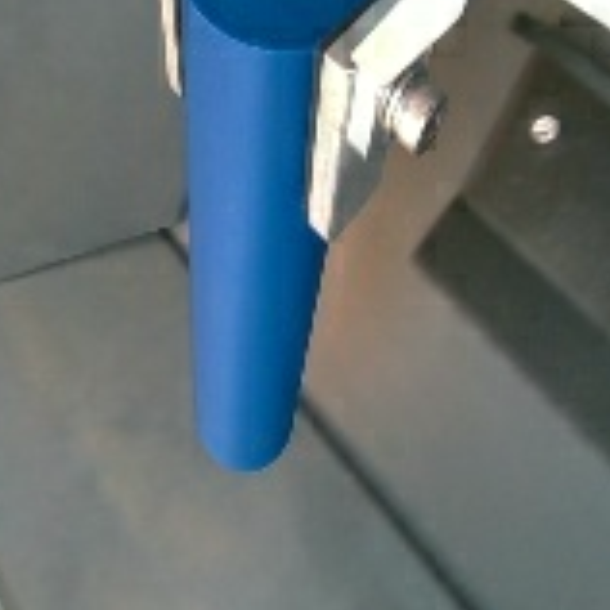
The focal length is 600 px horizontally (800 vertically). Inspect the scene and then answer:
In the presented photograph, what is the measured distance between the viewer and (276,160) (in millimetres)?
127

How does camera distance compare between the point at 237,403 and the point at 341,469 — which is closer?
the point at 237,403

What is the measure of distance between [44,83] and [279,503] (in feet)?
0.838

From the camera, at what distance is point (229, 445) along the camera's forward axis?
21.5 centimetres

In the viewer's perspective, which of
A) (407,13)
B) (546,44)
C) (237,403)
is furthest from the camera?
(546,44)

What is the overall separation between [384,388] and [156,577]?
16.6 cm

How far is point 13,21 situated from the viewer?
1.154ft

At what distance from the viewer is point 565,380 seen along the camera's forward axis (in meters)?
0.301

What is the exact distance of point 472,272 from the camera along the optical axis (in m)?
0.318

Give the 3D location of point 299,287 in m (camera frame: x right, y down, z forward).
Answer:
(-0.002, -0.004, 0.161)

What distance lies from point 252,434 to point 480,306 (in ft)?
0.498

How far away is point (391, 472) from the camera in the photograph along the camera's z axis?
390 mm

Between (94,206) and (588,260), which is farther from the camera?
(94,206)

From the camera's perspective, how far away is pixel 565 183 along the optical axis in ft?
1.008

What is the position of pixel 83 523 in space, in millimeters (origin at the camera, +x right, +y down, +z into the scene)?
(-143, 106, 383)

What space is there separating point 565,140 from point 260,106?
0.232 m

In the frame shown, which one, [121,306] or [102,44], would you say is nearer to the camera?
[102,44]

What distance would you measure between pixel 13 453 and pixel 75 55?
20.5 centimetres

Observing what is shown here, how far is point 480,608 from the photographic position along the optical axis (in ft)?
1.232

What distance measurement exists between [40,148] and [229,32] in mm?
332

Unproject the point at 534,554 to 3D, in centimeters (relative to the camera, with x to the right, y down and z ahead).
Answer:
(12.5, 10.2, 35.4)

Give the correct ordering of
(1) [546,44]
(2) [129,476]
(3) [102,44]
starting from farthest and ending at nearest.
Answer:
(2) [129,476] → (3) [102,44] → (1) [546,44]

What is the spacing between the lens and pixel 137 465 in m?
0.395
